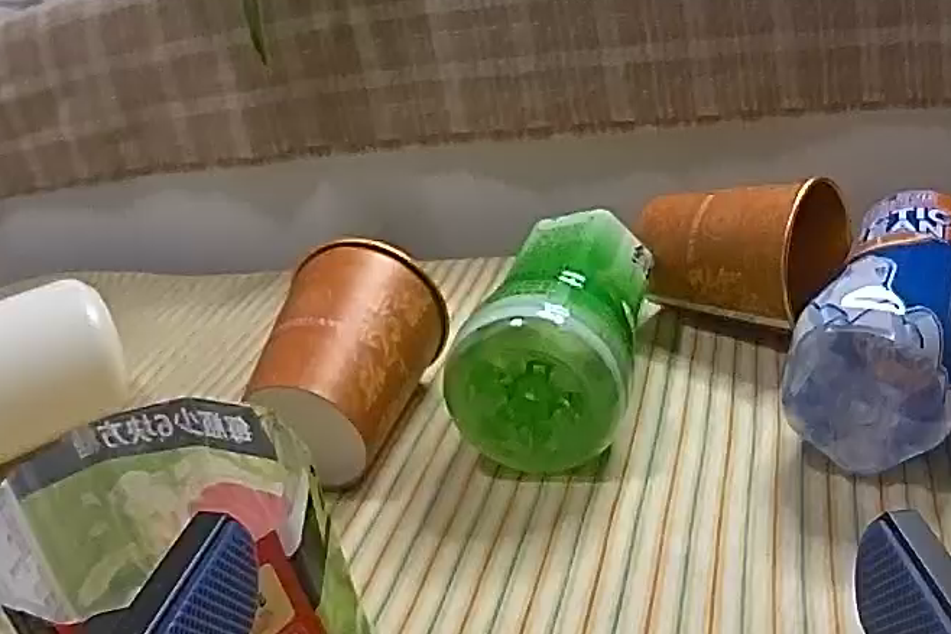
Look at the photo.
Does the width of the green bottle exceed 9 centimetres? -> No.
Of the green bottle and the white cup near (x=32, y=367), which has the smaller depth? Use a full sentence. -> Comparing how far the green bottle and the white cup near (x=32, y=367) are from the camera, the nearer is the green bottle.
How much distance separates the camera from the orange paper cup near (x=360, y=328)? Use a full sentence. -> In this image, the depth of the orange paper cup near (x=360, y=328) is roughly 32.6 centimetres.
